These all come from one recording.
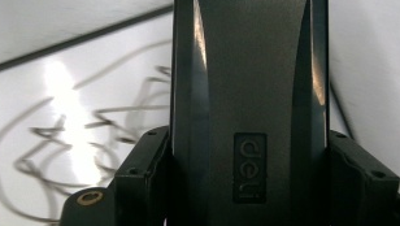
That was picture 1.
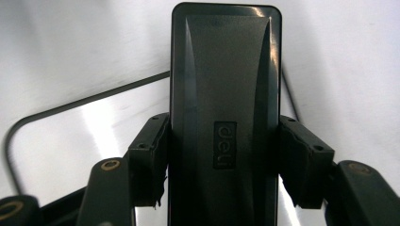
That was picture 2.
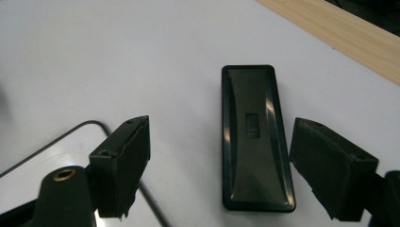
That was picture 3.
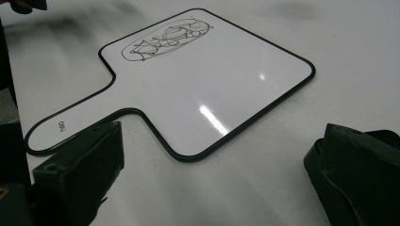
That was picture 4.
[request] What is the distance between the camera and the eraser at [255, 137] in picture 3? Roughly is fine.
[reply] 0.16 m from the camera.
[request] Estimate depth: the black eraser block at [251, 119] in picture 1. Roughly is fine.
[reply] Maybe 0.08 m.
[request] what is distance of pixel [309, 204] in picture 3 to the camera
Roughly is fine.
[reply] That's 0.16 m.
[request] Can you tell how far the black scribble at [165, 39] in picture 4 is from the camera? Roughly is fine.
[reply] The depth is 0.25 m.
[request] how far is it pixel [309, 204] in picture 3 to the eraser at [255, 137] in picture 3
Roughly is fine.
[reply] Approximately 0.07 m.
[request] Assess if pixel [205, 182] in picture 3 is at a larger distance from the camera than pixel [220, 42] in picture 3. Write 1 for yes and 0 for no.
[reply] 0
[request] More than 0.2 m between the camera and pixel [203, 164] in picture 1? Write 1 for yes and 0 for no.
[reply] 0
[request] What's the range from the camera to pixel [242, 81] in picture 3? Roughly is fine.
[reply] About 0.18 m from the camera.
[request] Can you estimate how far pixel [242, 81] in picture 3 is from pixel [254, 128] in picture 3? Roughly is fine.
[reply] Best guess: 0.05 m.
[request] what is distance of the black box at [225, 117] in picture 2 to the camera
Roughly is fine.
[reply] I'd estimate 0.08 m.
